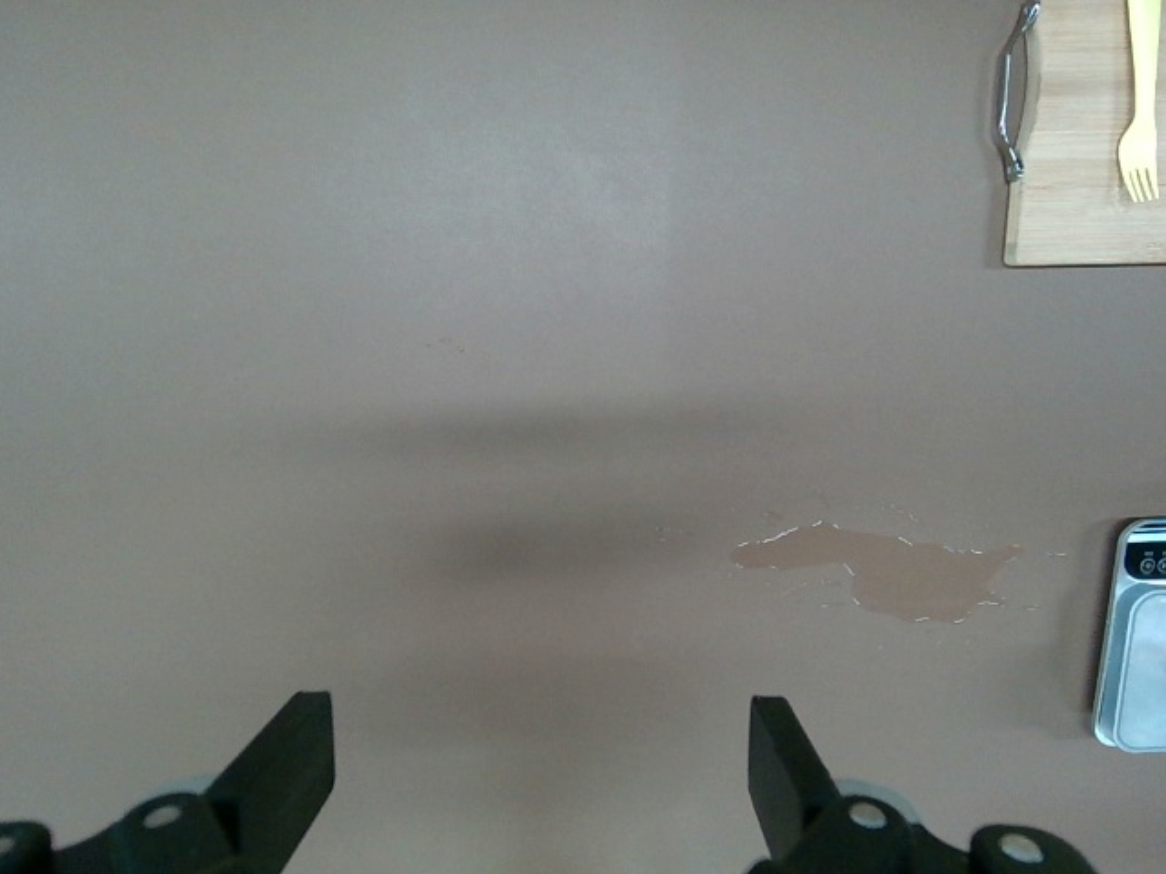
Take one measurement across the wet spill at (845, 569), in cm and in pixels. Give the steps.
Actual size ≈ 21.9 cm
Endpoints: (733, 556), (990, 586)
Size in the image = √((990 − 733)² + (586 − 556)²) = 259 px
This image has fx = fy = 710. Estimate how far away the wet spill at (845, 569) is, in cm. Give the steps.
Depth = focal length × actual size ÷ size in the image = 710 × 21.9 ÷ 259 = 60.0 cm
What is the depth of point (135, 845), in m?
0.097
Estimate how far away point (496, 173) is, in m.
0.494
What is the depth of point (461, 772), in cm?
59.9
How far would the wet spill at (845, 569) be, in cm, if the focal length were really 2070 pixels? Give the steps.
Depth = focal length × actual size ÷ size in the image = 2070 × 21.9 ÷ 259 = 175.0 cm
